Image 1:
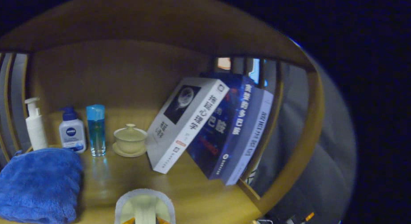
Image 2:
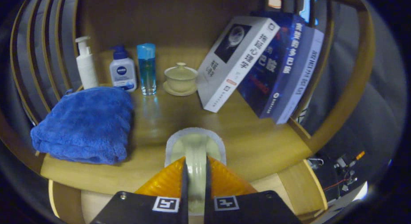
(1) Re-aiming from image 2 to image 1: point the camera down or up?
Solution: up
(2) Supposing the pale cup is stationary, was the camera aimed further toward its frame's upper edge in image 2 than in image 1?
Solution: no
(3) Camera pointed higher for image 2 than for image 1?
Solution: no
